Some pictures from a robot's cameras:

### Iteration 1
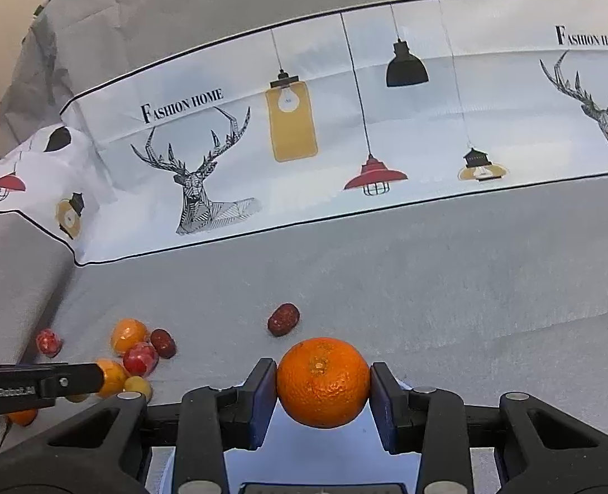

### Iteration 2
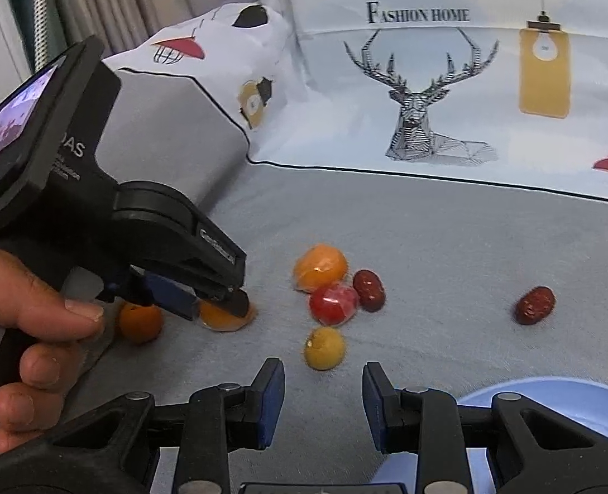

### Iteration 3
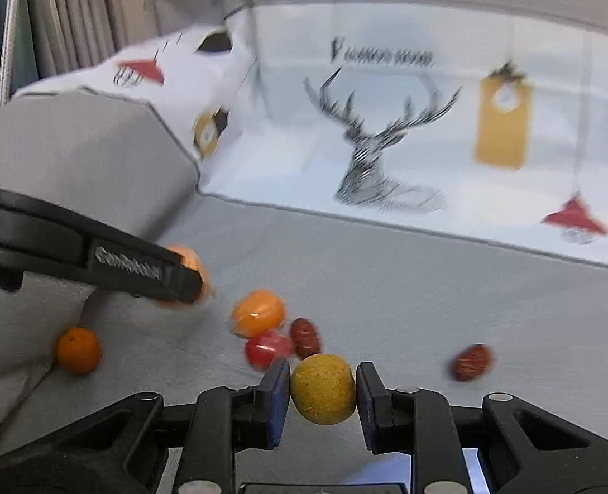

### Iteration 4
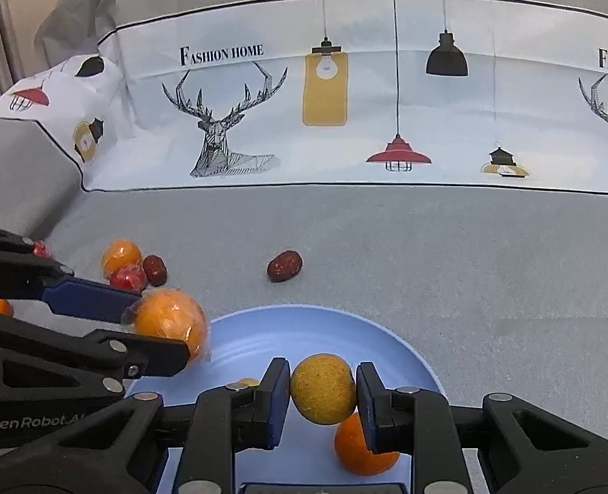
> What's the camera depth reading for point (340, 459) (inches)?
8.4
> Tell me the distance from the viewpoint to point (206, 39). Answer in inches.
22.2
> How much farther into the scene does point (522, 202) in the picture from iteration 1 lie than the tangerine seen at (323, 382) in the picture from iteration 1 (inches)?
12.0
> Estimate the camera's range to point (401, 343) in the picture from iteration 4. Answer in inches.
10.2
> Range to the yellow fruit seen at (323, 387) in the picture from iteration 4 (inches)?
5.2
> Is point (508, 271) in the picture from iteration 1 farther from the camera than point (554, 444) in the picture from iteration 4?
Yes.
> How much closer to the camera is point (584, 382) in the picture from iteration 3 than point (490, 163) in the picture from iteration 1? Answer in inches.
9.8
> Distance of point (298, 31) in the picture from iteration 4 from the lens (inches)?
21.5
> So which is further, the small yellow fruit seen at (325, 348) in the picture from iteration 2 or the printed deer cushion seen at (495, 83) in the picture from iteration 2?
printed deer cushion
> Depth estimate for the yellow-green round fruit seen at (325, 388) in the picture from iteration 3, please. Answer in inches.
5.1
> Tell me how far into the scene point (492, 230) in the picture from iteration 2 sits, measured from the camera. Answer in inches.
13.3
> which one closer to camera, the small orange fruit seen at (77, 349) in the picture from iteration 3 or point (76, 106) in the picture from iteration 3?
small orange fruit seen at (77, 349) in the picture from iteration 3
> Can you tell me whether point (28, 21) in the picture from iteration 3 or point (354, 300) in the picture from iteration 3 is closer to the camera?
point (354, 300) in the picture from iteration 3
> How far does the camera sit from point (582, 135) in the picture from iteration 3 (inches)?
15.7
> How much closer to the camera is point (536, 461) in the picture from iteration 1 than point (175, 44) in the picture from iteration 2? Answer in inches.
15.8
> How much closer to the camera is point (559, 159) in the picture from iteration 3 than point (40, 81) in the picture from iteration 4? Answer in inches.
4.5
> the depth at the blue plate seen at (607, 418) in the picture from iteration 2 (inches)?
7.0
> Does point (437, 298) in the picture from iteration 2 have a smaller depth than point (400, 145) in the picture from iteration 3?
Yes.
